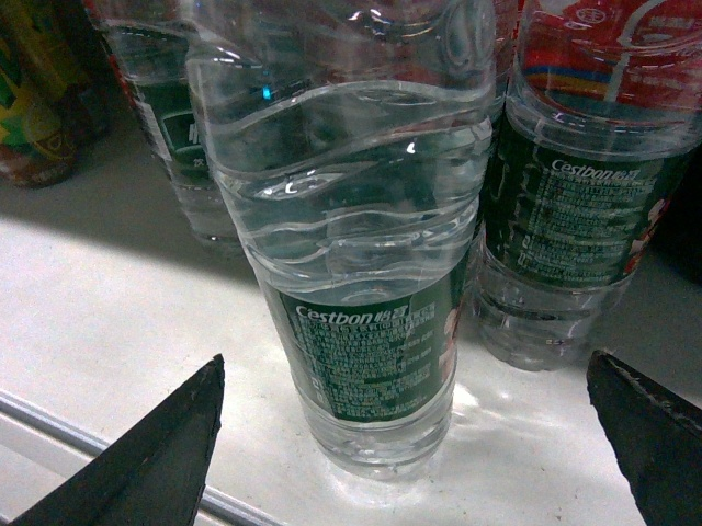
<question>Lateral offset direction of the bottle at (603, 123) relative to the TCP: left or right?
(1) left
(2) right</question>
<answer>(2)</answer>
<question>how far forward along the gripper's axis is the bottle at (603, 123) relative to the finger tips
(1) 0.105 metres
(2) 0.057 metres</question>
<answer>(2)</answer>
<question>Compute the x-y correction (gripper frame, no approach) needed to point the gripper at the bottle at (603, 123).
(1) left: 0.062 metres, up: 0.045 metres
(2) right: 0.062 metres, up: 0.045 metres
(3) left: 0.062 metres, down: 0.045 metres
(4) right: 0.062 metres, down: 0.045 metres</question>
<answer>(2)</answer>
